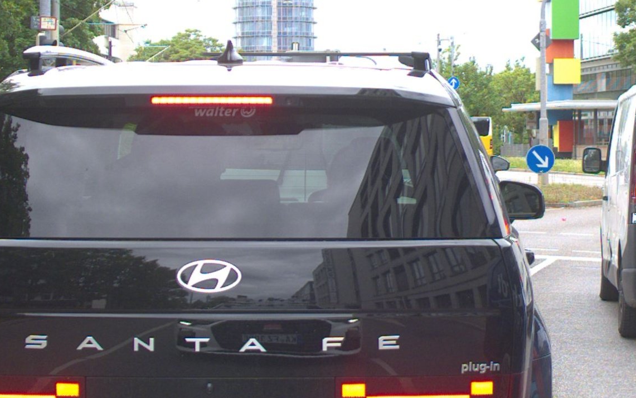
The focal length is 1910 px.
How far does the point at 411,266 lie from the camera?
197 inches

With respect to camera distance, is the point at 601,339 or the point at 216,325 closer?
the point at 216,325

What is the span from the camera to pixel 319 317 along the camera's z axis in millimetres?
4854

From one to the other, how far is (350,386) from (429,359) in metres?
0.25

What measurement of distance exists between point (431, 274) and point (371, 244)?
23 centimetres

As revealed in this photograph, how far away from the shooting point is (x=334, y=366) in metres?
4.81

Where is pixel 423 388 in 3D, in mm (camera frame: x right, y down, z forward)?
(273, 483, 4924)

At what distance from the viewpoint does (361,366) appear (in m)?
4.90

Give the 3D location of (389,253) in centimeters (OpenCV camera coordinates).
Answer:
(18, 14, 490)

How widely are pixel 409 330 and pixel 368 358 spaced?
0.14 meters

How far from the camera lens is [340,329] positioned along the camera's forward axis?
4.99 meters

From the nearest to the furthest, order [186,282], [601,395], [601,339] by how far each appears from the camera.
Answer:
[186,282] → [601,395] → [601,339]

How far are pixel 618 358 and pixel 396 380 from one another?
824 cm

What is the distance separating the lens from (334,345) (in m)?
4.83

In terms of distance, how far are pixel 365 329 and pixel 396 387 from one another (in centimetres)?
19

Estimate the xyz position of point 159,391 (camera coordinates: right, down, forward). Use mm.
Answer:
(-404, 486, 4906)

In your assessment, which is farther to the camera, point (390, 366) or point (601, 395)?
point (601, 395)

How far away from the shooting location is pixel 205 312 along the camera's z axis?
16.1 feet

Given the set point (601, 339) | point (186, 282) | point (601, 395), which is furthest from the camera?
point (601, 339)

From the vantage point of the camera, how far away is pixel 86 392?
5003mm

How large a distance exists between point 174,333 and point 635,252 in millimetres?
9962

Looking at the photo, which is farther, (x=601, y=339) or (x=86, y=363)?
(x=601, y=339)

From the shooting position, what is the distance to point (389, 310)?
4.89m
